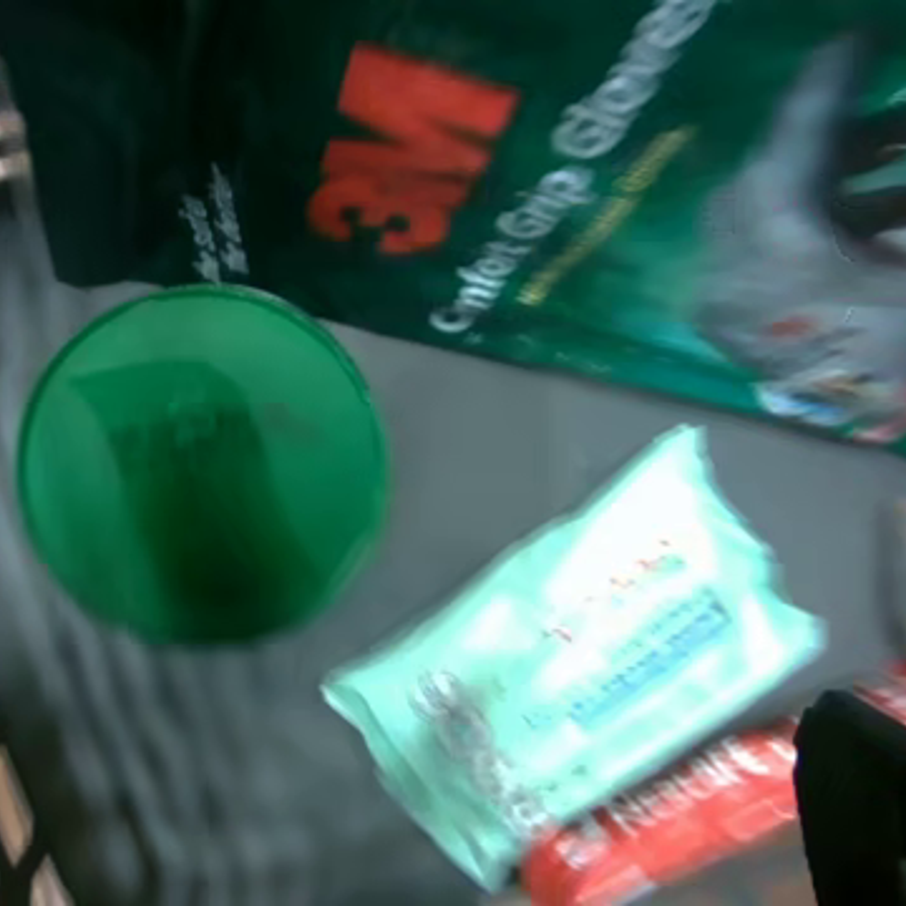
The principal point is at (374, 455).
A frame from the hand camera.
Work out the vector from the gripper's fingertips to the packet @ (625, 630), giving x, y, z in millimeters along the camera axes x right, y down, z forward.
(70, 14, 127)
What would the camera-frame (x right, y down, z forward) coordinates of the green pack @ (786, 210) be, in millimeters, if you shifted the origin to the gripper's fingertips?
(79, -80, 58)
